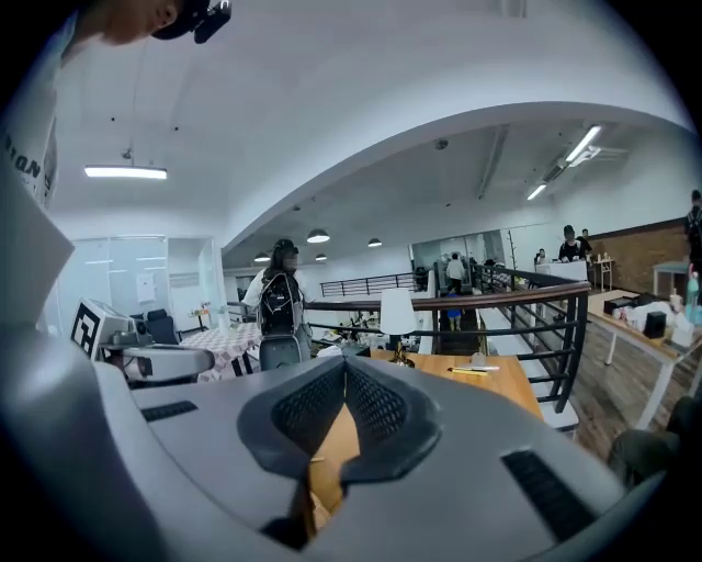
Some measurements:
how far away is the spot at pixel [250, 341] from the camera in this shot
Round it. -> 4 ft
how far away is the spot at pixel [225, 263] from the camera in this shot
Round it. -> 17 ft
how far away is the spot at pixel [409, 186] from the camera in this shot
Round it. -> 13 ft
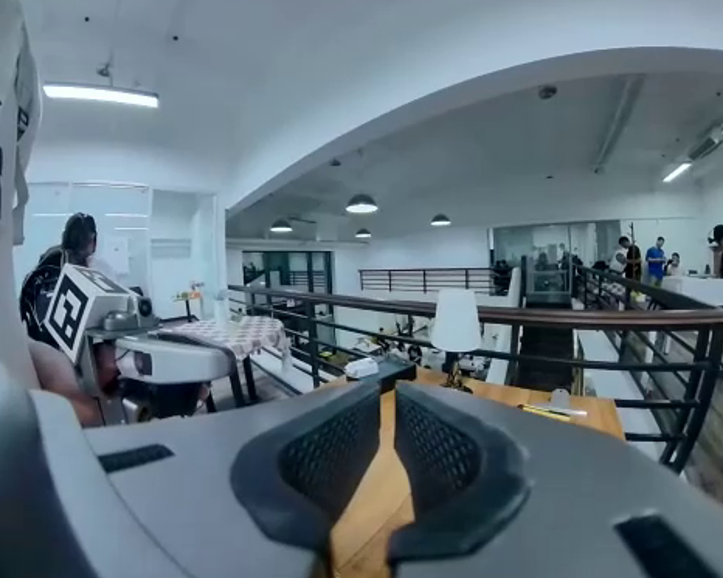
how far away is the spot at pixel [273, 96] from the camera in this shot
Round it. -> 7 ft
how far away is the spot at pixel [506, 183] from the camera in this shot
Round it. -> 15 ft
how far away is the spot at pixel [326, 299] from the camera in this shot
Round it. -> 6 ft
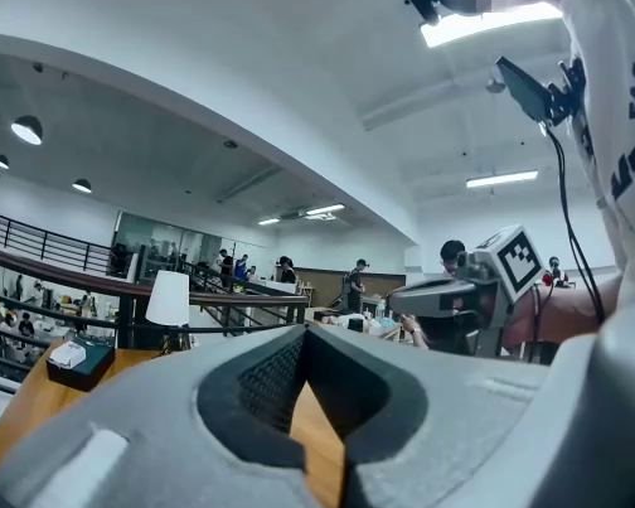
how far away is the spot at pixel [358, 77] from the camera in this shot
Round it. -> 6 ft
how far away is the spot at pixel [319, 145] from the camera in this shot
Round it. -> 6 ft
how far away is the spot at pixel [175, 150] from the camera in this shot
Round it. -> 10 ft
